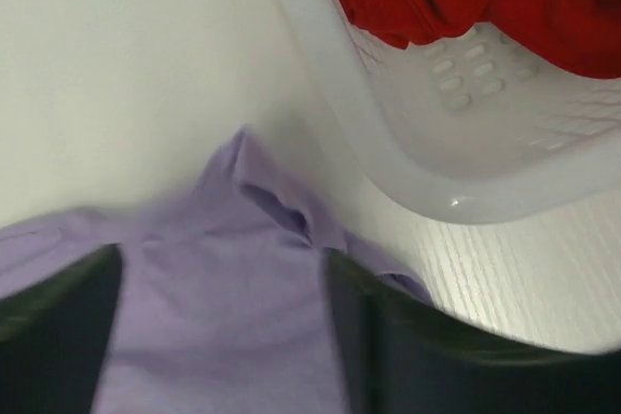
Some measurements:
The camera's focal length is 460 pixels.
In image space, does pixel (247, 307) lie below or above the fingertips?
Pixel (247, 307) appears below the fingertips in the shot.

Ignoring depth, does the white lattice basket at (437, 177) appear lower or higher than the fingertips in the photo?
The white lattice basket at (437, 177) is higher in the photo.

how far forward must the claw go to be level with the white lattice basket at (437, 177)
Looking down the gripper's axis, the fingertips are behind the white lattice basket at (437, 177) by 0.014 meters.

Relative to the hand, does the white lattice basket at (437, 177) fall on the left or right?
In the photo, the white lattice basket at (437, 177) is found to the right of the gripper.

